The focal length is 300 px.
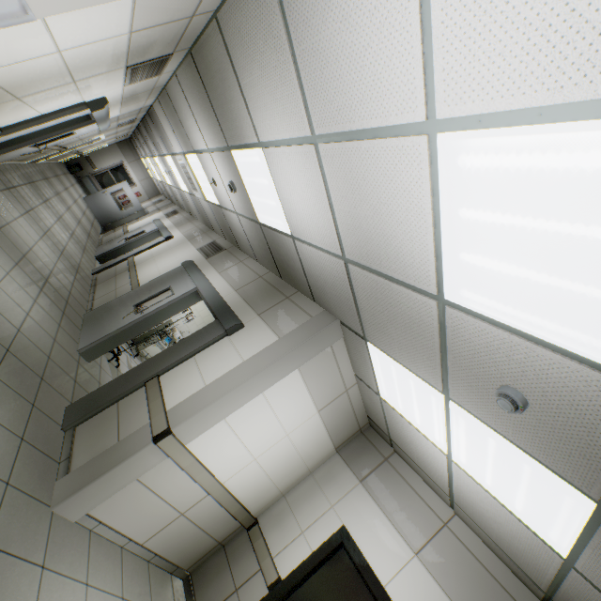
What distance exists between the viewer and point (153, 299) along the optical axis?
572cm

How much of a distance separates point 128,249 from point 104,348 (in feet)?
19.9

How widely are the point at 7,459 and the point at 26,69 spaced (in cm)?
310

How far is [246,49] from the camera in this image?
7.49ft

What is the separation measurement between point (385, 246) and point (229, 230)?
4788mm

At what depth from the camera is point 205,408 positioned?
312cm

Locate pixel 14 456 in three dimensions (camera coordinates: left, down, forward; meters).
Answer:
(2.53, 1.39, 2.66)

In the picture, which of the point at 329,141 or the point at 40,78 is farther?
the point at 40,78

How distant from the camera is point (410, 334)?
2414 mm

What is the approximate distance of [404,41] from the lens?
1265 millimetres

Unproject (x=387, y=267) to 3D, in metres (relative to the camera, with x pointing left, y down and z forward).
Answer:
(-0.64, -0.24, 2.21)

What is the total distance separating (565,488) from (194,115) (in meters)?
5.40

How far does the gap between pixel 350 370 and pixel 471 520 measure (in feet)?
6.85

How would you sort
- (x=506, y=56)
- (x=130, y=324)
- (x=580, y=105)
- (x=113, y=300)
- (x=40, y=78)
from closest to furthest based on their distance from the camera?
(x=580, y=105) < (x=506, y=56) < (x=40, y=78) < (x=130, y=324) < (x=113, y=300)

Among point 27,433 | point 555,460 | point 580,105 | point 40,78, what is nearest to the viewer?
point 580,105

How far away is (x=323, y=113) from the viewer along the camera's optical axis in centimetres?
192

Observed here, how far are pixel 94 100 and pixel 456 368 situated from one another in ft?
16.6

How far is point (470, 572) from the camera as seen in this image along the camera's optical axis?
3240 millimetres

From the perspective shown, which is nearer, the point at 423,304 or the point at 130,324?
the point at 423,304

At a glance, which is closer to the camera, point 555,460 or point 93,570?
point 555,460

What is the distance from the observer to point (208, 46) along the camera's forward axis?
278 cm

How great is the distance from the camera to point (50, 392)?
3.63 meters

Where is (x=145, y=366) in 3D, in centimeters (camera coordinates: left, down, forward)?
(203, 87, 393)
